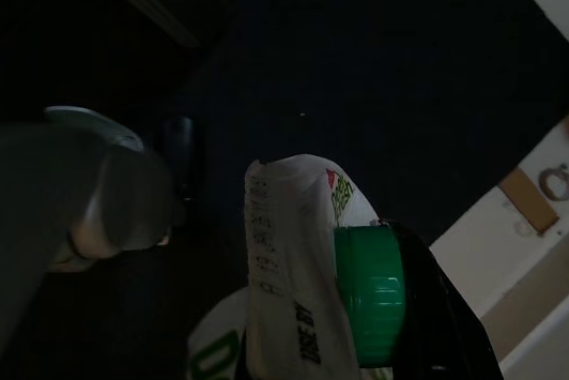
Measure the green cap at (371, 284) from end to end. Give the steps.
Actual size: about 2.4 cm
Endpoints: (366, 226), (378, 367)
Size in the image = sqrt((378 - 366)^2 + (367 - 226)^2) = 142 px
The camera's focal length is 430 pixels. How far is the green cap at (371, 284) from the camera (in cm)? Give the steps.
Distance from the camera = focal length * actual size / size in the image = 430 * 2.4 / 142 = 7.3 cm
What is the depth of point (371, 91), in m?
0.674
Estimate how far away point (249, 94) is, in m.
0.651
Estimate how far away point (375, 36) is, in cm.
66.7
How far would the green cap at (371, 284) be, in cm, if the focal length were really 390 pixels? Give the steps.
Distance from the camera = focal length * actual size / size in the image = 390 * 2.4 / 142 = 6.6 cm
